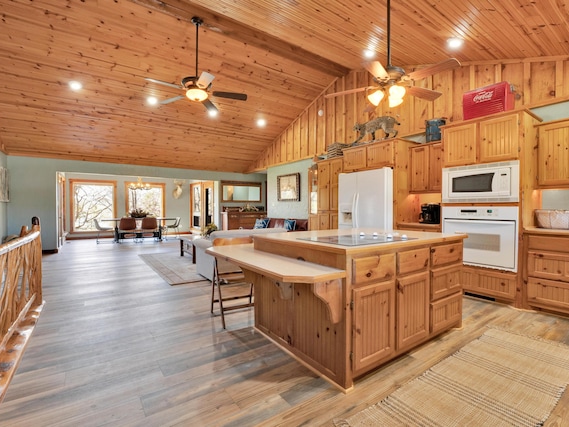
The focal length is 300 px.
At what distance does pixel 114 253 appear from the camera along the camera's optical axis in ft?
24.4

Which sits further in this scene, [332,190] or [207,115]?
[207,115]

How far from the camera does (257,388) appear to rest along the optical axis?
1927 millimetres

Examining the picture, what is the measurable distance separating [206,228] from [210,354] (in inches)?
187

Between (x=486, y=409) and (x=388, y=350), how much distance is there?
60 cm

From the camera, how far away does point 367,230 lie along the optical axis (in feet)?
10.3

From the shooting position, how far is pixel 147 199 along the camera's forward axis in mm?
12223

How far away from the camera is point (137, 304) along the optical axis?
354 centimetres

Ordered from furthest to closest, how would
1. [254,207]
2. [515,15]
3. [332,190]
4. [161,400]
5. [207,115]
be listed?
1. [254,207]
2. [207,115]
3. [332,190]
4. [515,15]
5. [161,400]

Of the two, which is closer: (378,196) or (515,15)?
(515,15)

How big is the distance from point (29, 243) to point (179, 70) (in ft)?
12.8

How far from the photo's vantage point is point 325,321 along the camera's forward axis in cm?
203

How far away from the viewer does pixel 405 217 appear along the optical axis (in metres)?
4.76

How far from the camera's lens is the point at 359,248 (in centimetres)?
185

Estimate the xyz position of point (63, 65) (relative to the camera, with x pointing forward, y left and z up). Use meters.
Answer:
(4.97, 3.75, 2.51)

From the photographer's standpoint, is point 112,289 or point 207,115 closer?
point 112,289

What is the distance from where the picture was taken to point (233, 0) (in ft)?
12.3

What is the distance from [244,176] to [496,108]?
8.03 meters

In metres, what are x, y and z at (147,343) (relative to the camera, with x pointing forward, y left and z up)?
(2.54, 1.19, -1.12)

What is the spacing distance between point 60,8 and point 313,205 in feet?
17.7

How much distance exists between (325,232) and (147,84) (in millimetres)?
4991

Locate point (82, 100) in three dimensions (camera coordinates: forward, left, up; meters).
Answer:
(5.85, 4.03, 2.25)

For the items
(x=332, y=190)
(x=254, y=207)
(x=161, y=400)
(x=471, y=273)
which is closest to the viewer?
(x=161, y=400)
